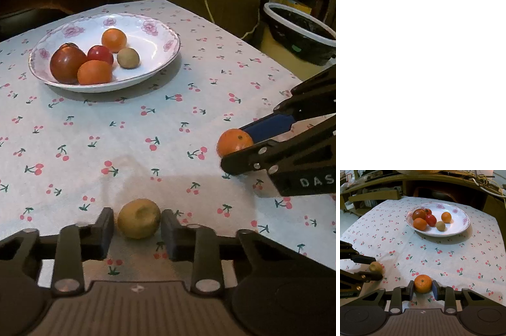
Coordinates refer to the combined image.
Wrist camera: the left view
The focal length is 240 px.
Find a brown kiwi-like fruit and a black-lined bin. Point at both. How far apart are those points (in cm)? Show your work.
Brown kiwi-like fruit: pixel (139, 218), depth ~ 14.4 cm
Black-lined bin: pixel (301, 31), depth ~ 42.5 cm
Offset in the image plane ~ 53.8 cm
Depth offset = 42.5 - 14.4 = 28.1 cm
Total distance = sqrt(offset in the image plane**2 + depth offset**2) = sqrt(53.8**2 + 28.1**2) = 60.7 cm
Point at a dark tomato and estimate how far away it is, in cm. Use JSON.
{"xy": [67, 63], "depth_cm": 22.2}
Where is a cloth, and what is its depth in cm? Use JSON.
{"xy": [38, 145], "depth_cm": 21.0}
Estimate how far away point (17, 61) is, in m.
0.30
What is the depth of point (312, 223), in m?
0.15
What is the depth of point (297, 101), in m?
0.15
